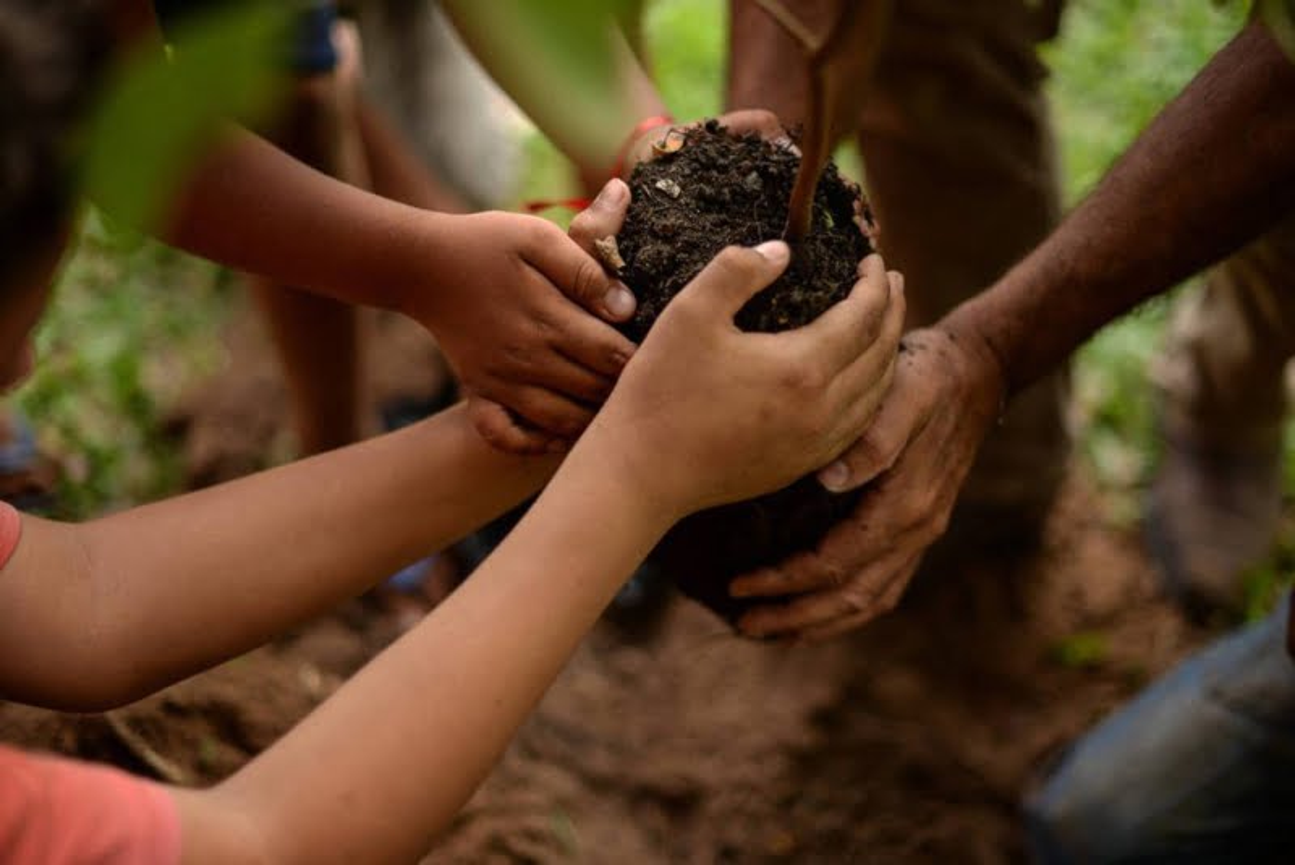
Is pixel (661, 452) or is pixel (1004, 225) the farther one from the camera?
pixel (1004, 225)
Pixel (1150, 729) vs pixel (1164, 208), which is nearer the lens?
pixel (1164, 208)
The dirt clump at (816, 281) is how far from the camera (centimeters)? Number only.
79.2
Please estimate how far pixel (661, 452) lies from the dirt clump at (816, 281). Use centimeters. Number only.
12.0
Pixel (1150, 729) from pixel (1004, 225), distance (centimeters)? Number only.
31.6
